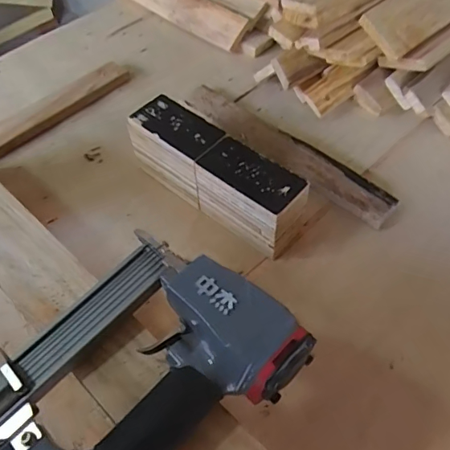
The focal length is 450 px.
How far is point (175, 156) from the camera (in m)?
0.54
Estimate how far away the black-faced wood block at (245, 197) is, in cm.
53.3
